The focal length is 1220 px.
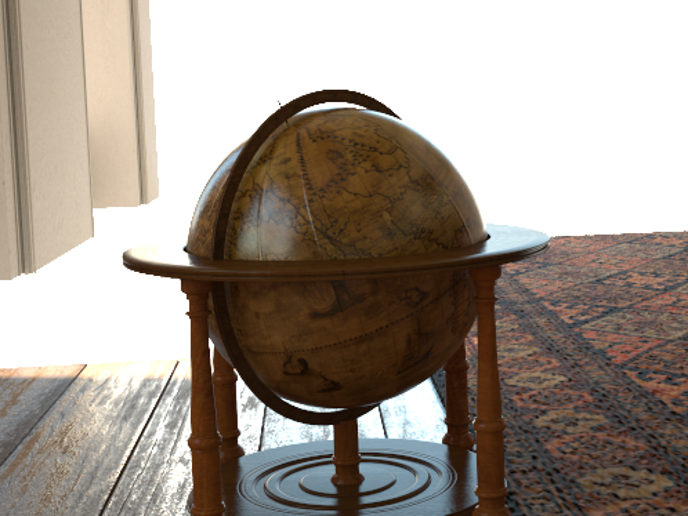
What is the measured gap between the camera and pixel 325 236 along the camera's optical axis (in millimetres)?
3284

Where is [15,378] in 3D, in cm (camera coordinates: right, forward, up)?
(-174, 669, -64)

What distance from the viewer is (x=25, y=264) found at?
1112cm

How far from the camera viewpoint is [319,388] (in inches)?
137

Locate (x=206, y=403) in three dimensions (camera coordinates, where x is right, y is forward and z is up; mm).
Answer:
(-368, 3348, -391)

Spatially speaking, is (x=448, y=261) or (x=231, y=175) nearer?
(x=448, y=261)

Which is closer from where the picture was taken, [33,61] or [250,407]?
[250,407]

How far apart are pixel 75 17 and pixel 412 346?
36.2ft

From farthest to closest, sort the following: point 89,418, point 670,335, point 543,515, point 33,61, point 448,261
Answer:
1. point 33,61
2. point 670,335
3. point 89,418
4. point 543,515
5. point 448,261

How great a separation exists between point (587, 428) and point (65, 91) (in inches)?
359

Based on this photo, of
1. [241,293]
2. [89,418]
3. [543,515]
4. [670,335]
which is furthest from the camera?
[670,335]

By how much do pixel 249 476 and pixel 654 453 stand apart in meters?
1.65

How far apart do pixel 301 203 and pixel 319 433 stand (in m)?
2.15

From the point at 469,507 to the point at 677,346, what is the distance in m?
3.42

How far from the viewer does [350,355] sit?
3.37 meters

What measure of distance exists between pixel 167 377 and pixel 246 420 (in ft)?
3.55

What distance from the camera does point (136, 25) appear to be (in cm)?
1863

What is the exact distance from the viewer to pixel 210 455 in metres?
3.36

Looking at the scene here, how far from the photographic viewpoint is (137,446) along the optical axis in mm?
5224

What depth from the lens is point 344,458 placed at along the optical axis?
3771 millimetres

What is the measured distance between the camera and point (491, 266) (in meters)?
3.31

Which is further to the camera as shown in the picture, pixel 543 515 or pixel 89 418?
pixel 89 418

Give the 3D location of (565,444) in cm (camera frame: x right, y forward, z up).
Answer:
(88, 483, -74)
